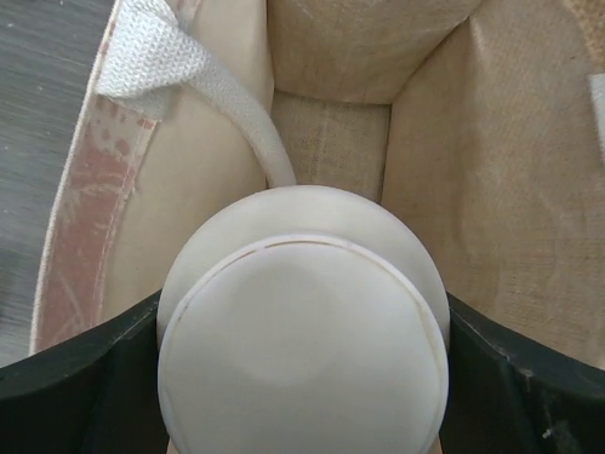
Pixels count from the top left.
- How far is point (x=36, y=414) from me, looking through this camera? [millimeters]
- 67 millimeters
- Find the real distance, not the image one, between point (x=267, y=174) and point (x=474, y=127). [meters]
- 0.111 meters
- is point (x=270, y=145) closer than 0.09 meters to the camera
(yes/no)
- no
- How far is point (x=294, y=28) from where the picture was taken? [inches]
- 10.0 inches
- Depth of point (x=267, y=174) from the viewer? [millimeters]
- 246 millimeters
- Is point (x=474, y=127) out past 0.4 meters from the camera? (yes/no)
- no
